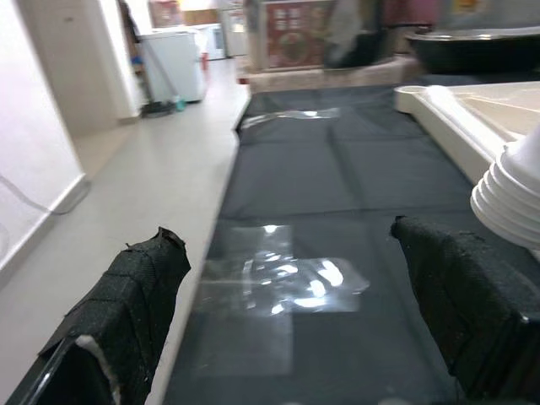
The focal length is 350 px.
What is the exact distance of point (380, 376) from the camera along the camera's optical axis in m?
0.191

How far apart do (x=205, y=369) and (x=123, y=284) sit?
0.153 metres

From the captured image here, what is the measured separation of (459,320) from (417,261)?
0.022 meters

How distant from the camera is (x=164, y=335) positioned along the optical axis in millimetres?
85

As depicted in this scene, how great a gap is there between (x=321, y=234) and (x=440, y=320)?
233 mm

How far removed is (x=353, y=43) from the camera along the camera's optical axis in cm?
107.4

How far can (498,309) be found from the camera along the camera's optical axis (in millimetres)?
62

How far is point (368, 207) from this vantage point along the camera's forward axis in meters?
0.345

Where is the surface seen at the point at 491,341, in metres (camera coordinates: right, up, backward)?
(0.041, -0.026, -0.063)

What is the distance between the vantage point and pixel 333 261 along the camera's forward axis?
28.0 centimetres

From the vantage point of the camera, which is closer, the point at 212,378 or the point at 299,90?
the point at 212,378

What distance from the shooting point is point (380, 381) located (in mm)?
188

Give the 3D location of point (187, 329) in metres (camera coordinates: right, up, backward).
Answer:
(-0.057, -0.084, -0.227)

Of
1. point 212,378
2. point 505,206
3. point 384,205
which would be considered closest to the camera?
point 505,206

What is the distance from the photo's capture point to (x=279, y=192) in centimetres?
38.8

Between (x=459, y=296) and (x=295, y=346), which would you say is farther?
(x=295, y=346)

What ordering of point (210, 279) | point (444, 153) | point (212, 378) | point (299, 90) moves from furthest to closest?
point (299, 90)
point (444, 153)
point (210, 279)
point (212, 378)

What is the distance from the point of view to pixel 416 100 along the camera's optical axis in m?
0.576

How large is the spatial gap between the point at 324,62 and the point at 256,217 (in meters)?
0.903

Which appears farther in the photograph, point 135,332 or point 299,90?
point 299,90

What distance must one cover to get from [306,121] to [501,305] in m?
0.571

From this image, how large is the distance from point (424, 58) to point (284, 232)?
0.820 meters

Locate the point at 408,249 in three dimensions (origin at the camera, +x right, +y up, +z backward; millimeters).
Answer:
(38, -13, -97)
